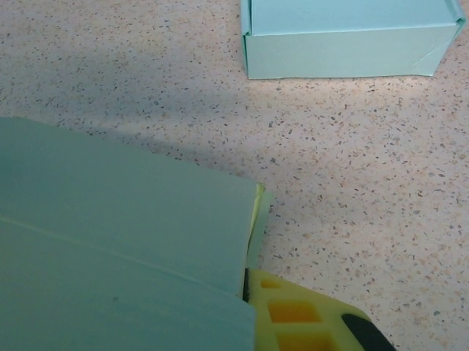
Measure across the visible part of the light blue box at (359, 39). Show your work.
Real size: about 15.0 cm
Edge pixels: (242, 39), (453, 39)
Size in pixels = 453 - 242 = 211 px
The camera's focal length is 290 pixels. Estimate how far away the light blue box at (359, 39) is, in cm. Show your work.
Depth = focal length * real size / size in pixels = 290 * 15.0 / 211 = 20.6 cm
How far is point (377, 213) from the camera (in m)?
0.184
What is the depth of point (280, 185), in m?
0.199
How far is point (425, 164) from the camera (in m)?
0.196
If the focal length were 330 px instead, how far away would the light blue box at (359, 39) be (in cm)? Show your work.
Depth = focal length * real size / size in pixels = 330 * 15.0 / 211 = 23.5 cm
